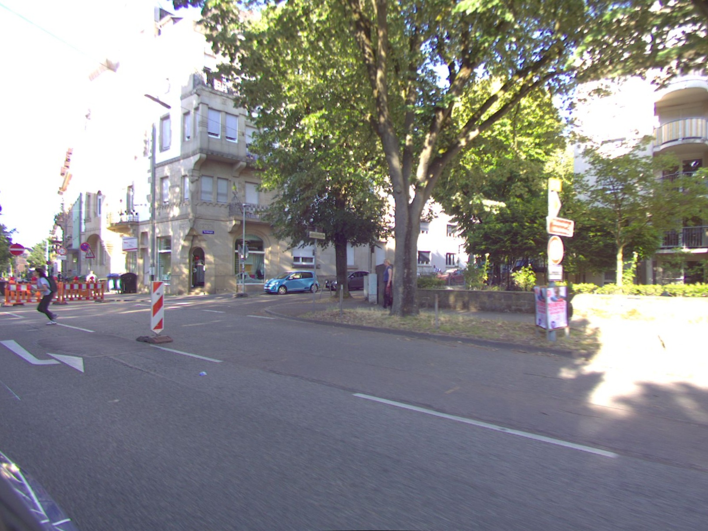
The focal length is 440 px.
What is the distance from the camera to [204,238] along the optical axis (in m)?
28.0

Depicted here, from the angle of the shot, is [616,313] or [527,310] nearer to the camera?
[616,313]

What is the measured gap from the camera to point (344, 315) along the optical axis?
1504 cm

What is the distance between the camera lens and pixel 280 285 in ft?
91.5

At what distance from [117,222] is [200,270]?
8.68 m

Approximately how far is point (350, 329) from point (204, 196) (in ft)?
63.6

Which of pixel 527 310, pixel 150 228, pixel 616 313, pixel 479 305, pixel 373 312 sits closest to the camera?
pixel 616 313

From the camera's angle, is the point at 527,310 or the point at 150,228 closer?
the point at 527,310

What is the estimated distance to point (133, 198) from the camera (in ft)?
107

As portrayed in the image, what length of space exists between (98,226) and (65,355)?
30800 millimetres

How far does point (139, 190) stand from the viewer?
32.0 metres

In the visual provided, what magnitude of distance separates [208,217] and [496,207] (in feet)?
64.2

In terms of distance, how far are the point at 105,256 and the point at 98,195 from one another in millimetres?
4808

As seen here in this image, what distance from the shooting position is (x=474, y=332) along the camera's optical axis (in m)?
10.8

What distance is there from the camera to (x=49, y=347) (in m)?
9.78

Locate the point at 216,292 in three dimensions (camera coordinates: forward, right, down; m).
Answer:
(28.54, -8.69, 1.65)

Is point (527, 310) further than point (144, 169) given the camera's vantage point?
No

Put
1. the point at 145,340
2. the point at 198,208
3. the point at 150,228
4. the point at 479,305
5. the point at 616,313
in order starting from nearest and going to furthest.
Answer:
the point at 145,340 < the point at 616,313 < the point at 479,305 < the point at 198,208 < the point at 150,228

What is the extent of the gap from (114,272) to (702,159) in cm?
3976

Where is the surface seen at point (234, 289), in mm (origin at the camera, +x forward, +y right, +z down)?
(29319, -7769, 1506)

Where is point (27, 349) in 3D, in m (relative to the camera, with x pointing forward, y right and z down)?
(9.68, -6.88, 1.72)

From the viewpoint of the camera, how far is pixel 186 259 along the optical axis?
93.2 feet

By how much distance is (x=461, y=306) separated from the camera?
15081mm
